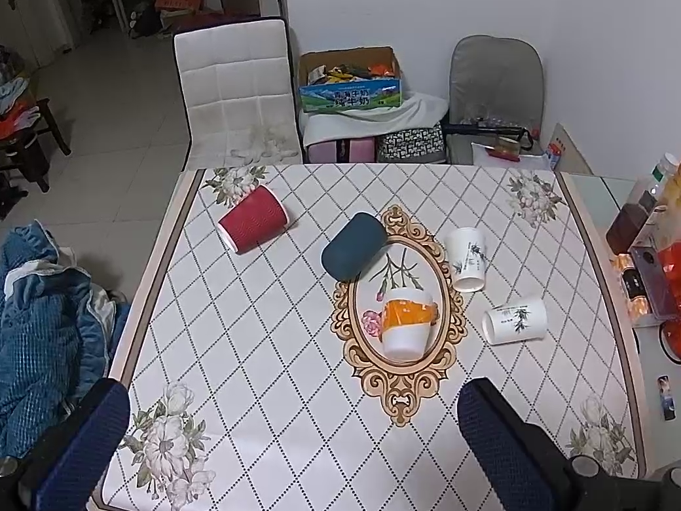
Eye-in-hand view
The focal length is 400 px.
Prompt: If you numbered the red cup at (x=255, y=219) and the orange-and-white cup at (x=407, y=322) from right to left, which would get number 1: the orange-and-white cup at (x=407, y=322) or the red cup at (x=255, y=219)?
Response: The orange-and-white cup

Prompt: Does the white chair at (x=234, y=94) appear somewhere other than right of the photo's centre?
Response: Yes

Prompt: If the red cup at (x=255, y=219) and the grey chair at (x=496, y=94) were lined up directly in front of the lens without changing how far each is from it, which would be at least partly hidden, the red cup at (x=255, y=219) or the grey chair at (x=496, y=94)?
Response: The grey chair

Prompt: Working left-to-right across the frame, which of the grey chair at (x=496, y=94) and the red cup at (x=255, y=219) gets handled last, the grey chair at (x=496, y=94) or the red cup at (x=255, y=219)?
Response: The grey chair

